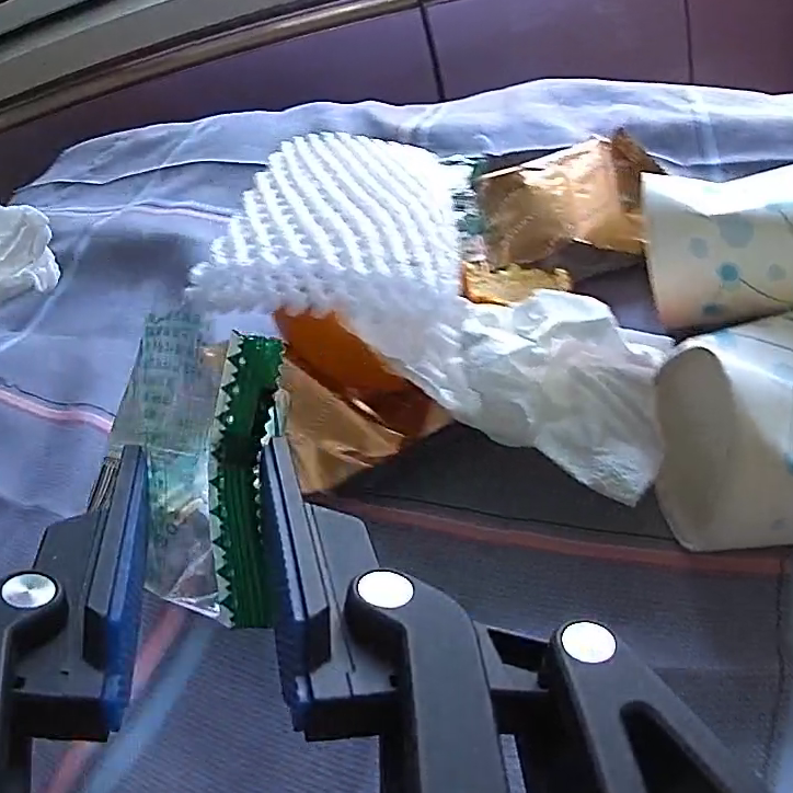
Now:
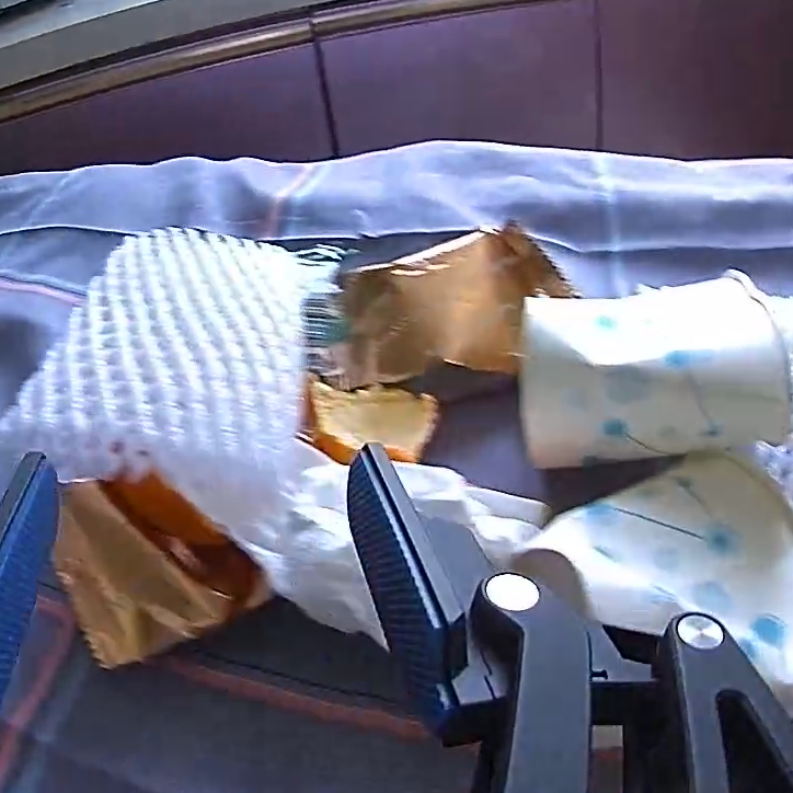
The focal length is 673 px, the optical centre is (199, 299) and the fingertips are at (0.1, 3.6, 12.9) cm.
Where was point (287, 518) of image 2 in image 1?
[458, 337]
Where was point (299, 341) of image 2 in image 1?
[449, 207]
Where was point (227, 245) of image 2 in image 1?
[373, 146]
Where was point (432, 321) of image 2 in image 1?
[559, 210]
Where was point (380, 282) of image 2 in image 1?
[510, 182]
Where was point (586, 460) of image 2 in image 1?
[706, 311]
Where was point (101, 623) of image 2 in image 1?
[284, 458]
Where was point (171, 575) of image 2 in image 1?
[347, 415]
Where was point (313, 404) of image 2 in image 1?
[464, 277]
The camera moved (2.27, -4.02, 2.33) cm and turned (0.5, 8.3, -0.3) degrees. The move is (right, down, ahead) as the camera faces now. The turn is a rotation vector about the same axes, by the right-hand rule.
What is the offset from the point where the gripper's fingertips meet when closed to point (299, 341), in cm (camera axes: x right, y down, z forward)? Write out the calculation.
Match in image 1: (449, 207)
Lens distortion: small
Corrected for the turn = (449, 207) rotated by (-0.5, -8.3, 0.3) degrees = (343, 218)
Shift in y = 218 − 341 = -123 px
Pixels from centre = 218 − 299 = -81 px
Depth = (focal length × move down − pixels from centre × move ahead) ÷ shift = (673 × (-4.02) − (-81) × 2.33) ÷ (-123) = (-2705.46 − (-188.73)) ÷ (-123) = -2516.73 ÷ (-123) = 20.5 cm
Right of the camera = (x − centre x) × depth ÷ focal length = (299 − 199) × 20.5 ÷ 673 = 3.0 cm
Down from the camera = (y − centre y) × depth ÷ focal length = (341 − 299) × 20.5 ÷ 673 = 1.3 cm
Offset = (right, down, depth) − fingertips = (3.0, 1.3, 20.5) − (0.1, 3.6, 12.9) = (2.9, -2.3, 7.6) cm
Between the fingers? no
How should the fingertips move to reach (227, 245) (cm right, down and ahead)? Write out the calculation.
Match in image 1: (373, 146)
Lens distortion: too large to triangulate
Depth ≈ 23.8 cm
Right of the camera = (x − centre x) × depth ÷ focal length = (227 − 199) × 23.8 ÷ 673 = 1.0 cm
Down from the camera = (y − centre y) × depth ÷ focal length = (245 − 299) × 23.8 ÷ 673 = -1.9 cm
Offset = (right, down, depth) − fingertips = (1.0, -1.9, 23.8) − (0.1, 3.6, 12.9) = (0.9, -5.5, 10.9) cm
Between the fingers? no
